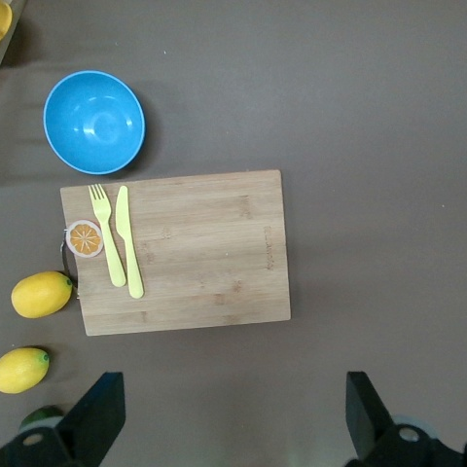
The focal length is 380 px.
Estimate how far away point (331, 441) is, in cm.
65.9
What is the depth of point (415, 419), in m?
0.656
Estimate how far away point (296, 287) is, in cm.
60.7
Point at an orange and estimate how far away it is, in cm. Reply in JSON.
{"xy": [85, 240], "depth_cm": 56.6}
